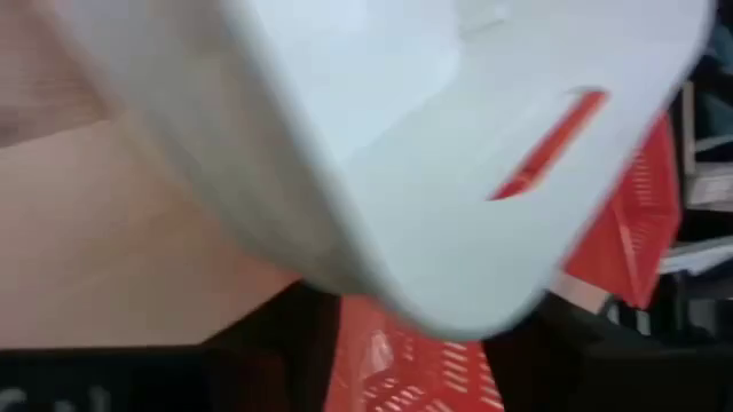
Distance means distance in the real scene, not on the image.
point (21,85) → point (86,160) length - 26 millimeters
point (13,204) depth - 107 millimeters
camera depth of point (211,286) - 147 millimeters
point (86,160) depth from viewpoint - 119 millimeters
